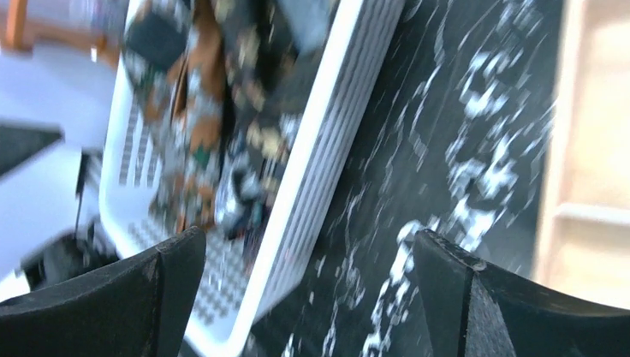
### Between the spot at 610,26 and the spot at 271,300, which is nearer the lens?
The spot at 610,26.

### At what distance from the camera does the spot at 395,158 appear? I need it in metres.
0.299 m.

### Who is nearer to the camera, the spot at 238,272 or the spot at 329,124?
The spot at 329,124.

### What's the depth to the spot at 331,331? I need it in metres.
0.338 m.

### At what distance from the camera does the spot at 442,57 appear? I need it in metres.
0.274 m.

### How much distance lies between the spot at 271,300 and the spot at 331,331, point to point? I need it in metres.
0.080 m.

